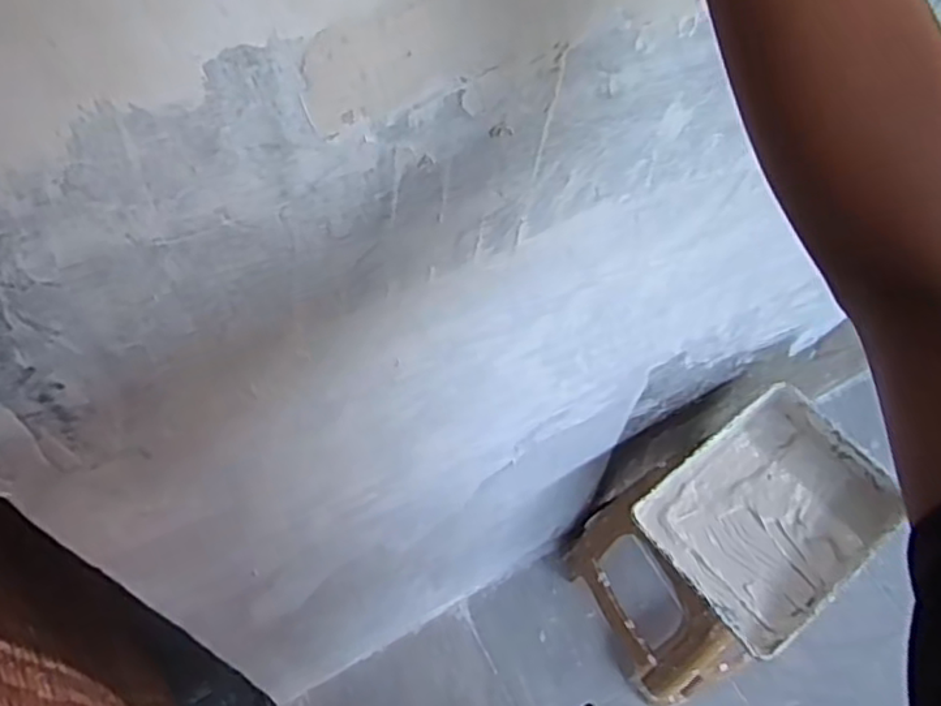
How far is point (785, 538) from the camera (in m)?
1.14
